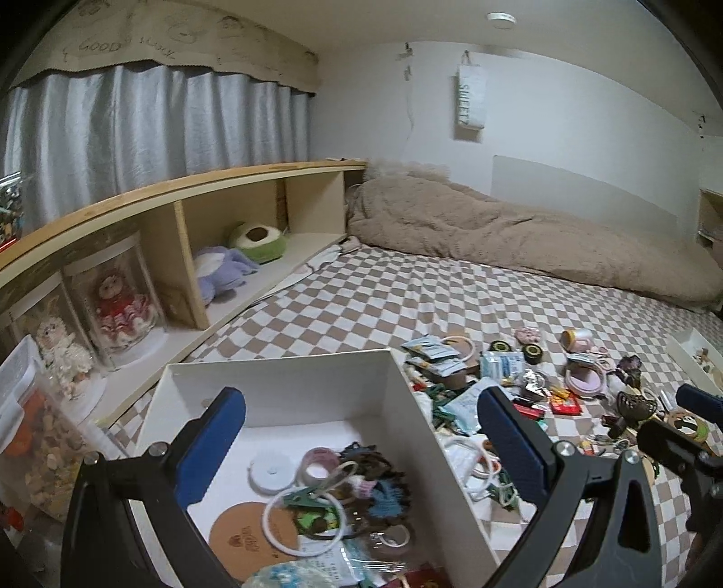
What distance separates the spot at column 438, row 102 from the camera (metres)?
0.936 metres

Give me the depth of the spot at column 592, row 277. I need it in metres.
0.745 metres

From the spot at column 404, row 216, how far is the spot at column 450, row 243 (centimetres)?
18.6 centimetres

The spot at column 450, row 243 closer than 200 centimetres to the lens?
Yes

